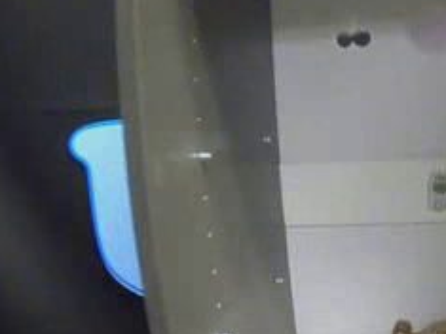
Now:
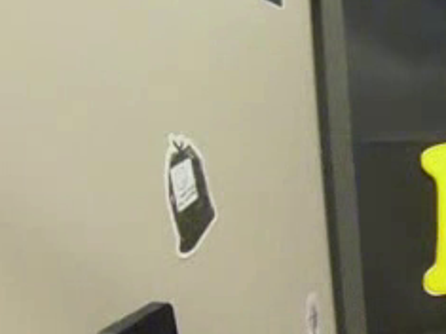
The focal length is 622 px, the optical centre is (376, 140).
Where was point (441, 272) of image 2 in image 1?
out of view
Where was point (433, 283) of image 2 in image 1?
out of view
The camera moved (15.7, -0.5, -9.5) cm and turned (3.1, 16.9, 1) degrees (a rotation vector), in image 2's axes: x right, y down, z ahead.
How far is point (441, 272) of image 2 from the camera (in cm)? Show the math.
Match in image 1: out of view, so can't triangulate
Depth ≈ 96.4 cm
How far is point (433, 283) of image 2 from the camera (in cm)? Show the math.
Match in image 1: out of view, so can't triangulate
Depth ≈ 96.1 cm
